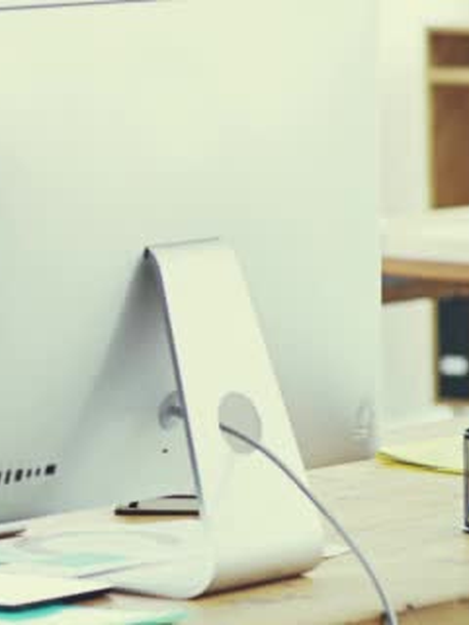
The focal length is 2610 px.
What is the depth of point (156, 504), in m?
2.744
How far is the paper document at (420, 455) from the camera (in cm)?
300.3
